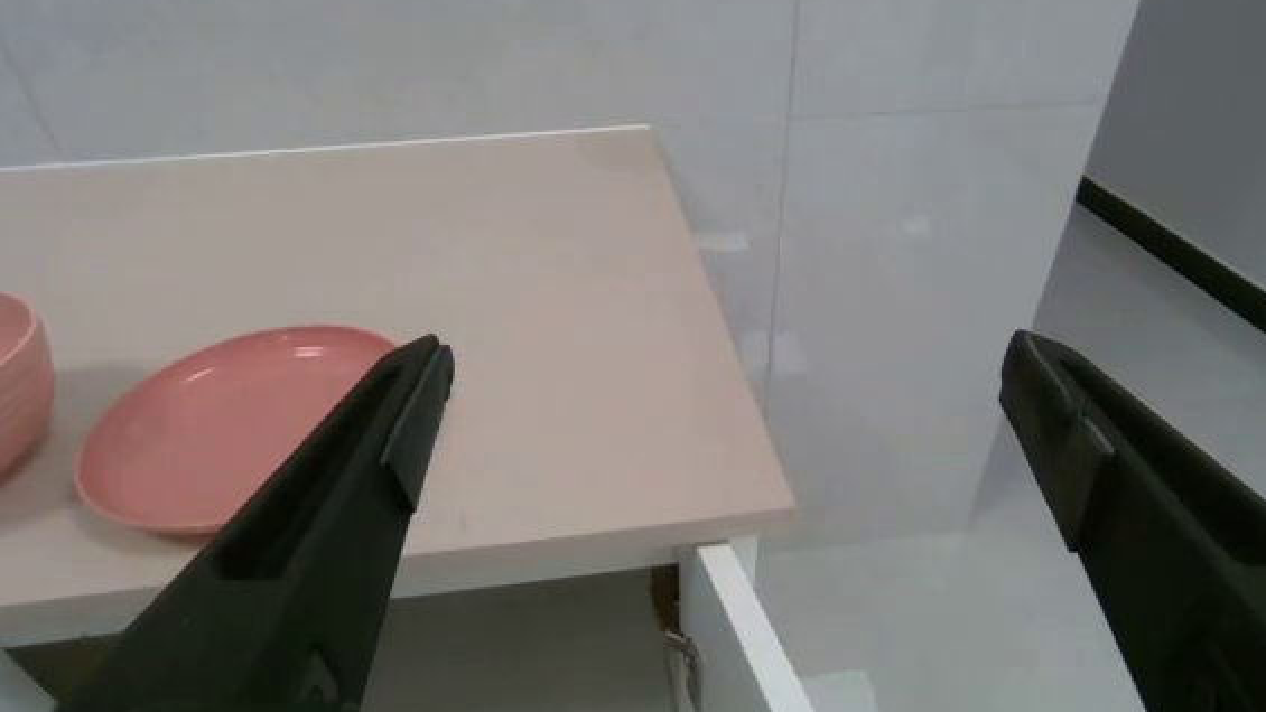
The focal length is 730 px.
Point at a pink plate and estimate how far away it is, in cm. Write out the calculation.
Position in the image: (205, 426)
Edges: (117, 518), (298, 328)
Apparent size = sqrt((298 - 117)^2 + (518 - 328)^2) = 262 px
Real size: about 15.2 cm
Distance = focal length * real size / apparent size = 730 * 15.2 / 262 = 42.4 cm
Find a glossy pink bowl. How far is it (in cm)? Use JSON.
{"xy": [5, 419], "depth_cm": 36.4}
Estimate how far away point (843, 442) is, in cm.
123.7
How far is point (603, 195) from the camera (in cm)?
64.9
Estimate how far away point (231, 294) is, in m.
0.541
